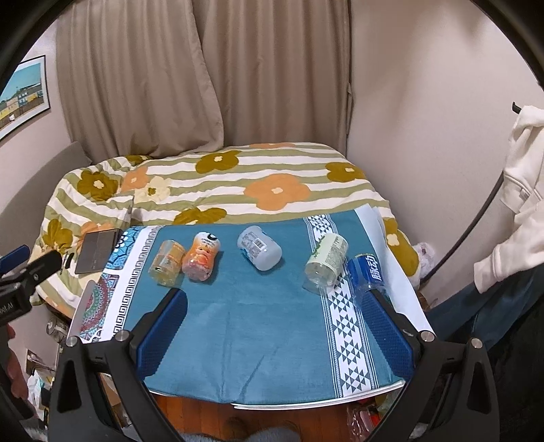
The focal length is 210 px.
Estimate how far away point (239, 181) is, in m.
1.014
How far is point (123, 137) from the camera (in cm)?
118.9
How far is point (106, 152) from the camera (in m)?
1.202
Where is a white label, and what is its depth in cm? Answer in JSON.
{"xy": [329, 254], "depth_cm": 36.4}
